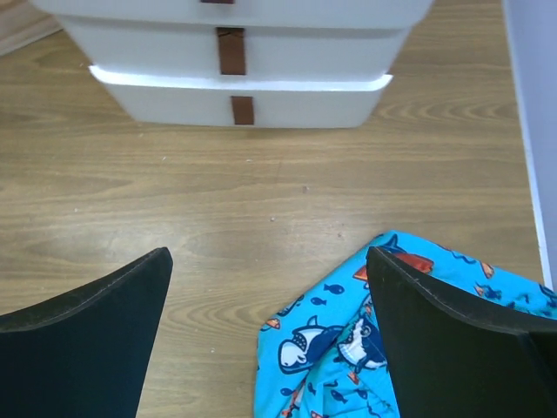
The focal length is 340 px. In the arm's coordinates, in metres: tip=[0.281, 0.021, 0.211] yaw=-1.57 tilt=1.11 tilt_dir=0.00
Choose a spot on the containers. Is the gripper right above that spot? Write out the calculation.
Containers: at (244, 61)
Where the gripper would land: (274, 277)
Error right in the picture ≈ -0.020 m
Error up in the picture ≈ 0.153 m
Picture right, in the arm's axes = (cos(yaw), sin(yaw)) = (cos(-1.57), sin(-1.57)) = (0.001, -1.000)
Picture up, in the arm's axes = (-sin(yaw), cos(yaw)) = (1.000, 0.001)
Move = error right × picture right + error up × picture up = -0.020 × (0.001, -1.000) + 0.153 × (1.000, 0.001) = (0.153, 0.020) m
New position = tip + move = (0.281, 0.021) + (0.153, 0.020) = (0.434, 0.041) m
Distance to move = √(0.153² + 0.020²) = 0.154 m
Lined up (within 0.02 m)? 0.154 ≥ 0.02, so no
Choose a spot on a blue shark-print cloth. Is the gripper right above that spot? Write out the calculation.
Blue shark-print cloth: at (357, 347)
Where the gripper would land: (274, 277)
Error right in the picture ≈ 0.072 m
Error up in the picture ≈ -0.062 m
Picture right, in the arm's axes = (cos(yaw), sin(yaw)) = (cos(-1.57), sin(-1.57)) = (0.001, -1.000)
Picture up, in the arm's axes = (-sin(yaw), cos(yaw)) = (1.000, 0.001)
Move = error right × picture right + error up × picture up = 0.072 × (0.001, -1.000) + (-0.062) × (1.000, 0.001) = (-0.062, -0.072) m
New position = tip + move = (0.281, 0.021) + (-0.062, -0.072) = (0.219, -0.051) m
Distance to move = √((-0.062)² + (-0.072)²) = 0.095 m
Lined up (within 0.02 m)? 0.095 ≥ 0.02, so no
